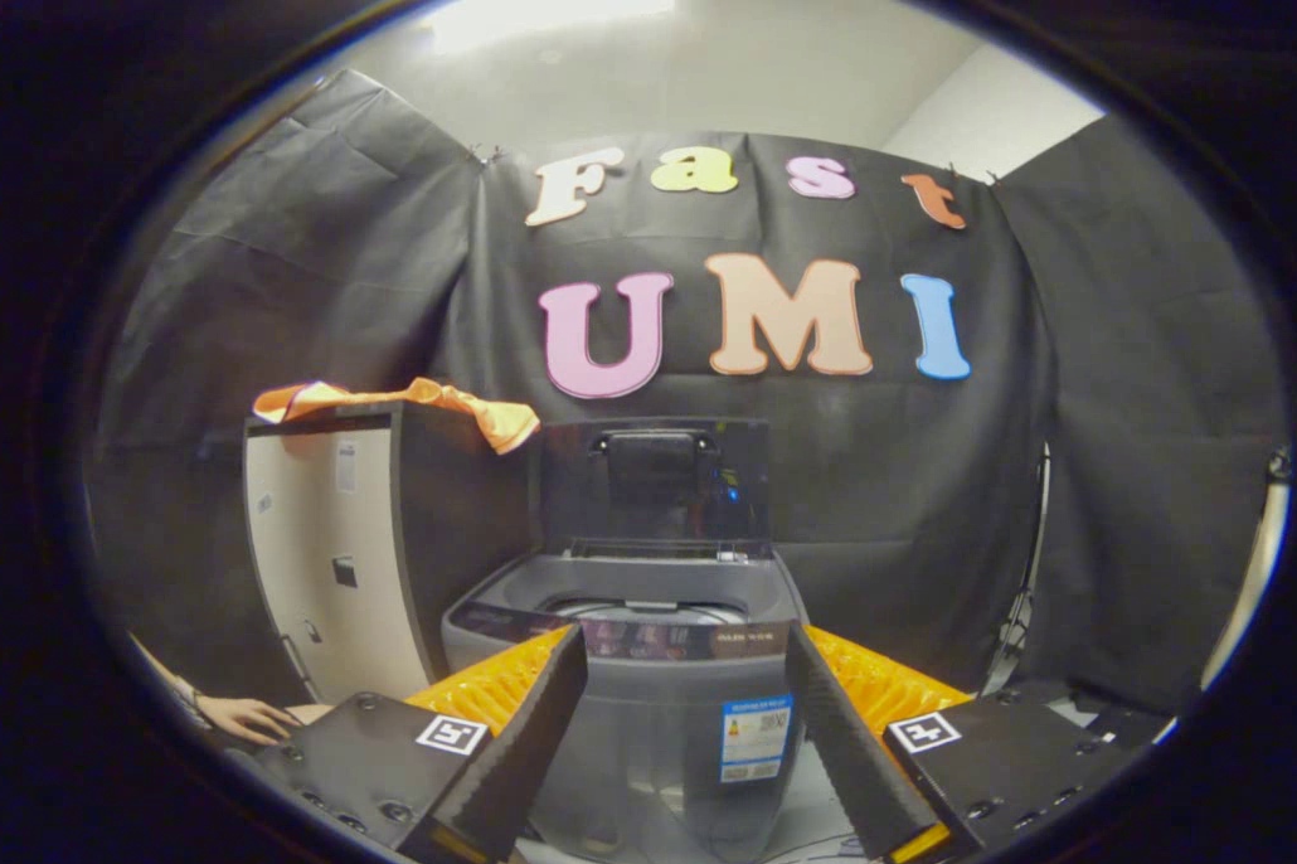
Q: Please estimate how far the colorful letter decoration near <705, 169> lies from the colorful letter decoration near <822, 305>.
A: approximately 555 millimetres
